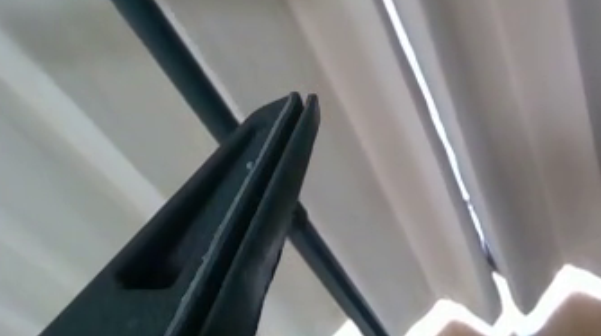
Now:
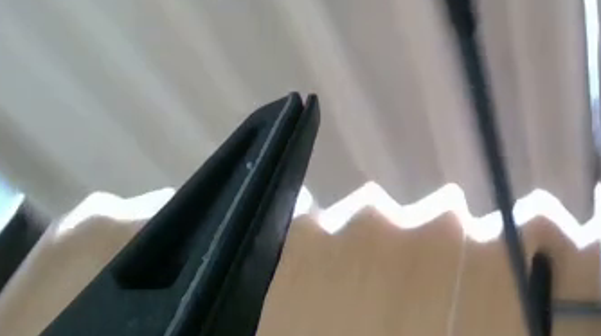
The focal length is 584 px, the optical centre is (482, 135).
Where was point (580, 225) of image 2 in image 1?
[490, 324]
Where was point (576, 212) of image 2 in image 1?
[483, 313]
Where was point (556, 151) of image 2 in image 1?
[447, 259]
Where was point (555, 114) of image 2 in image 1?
[434, 226]
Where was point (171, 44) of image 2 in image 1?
out of view
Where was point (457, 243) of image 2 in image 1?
out of view
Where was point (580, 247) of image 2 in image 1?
out of view
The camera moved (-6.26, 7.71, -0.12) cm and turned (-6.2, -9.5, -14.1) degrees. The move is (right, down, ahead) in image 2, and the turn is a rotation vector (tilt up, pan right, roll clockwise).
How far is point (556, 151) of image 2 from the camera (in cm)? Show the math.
Same point in image 1: (447, 259)
Lens distortion: small
Without the rotation = (447, 259) rotated by (6.2, 9.5, 14.1) degrees = (522, 194)
Shift in y = 194 - 151 = 43 px
Pixels from centre = 194 - 135 = 59 px
Depth = (focal length * move down - pixels from centre * move ahead) / shift = (584 * 7.71 - 59 * (-0.12)) / 43 = (4502.64 - (-7.08)) / 43 = 4509.72 / 43 = 104.9 cm
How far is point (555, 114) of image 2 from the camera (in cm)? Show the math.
Same point in image 1: (434, 226)
Lens distortion: small
Without the rotation = (434, 226) rotated by (6.2, 9.5, 14.1) degrees = (517, 160)
Shift in y = 160 - 114 = 46 px
Pixels from centre = 160 - 135 = 25 px
Depth = (focal length * move down - pixels from centre * move ahead) / shift = (584 * 7.71 - 25 * (-0.12)) / 46 = (4502.64 - (-3)) / 46 = 4505.64 / 46 = 97.9 cm
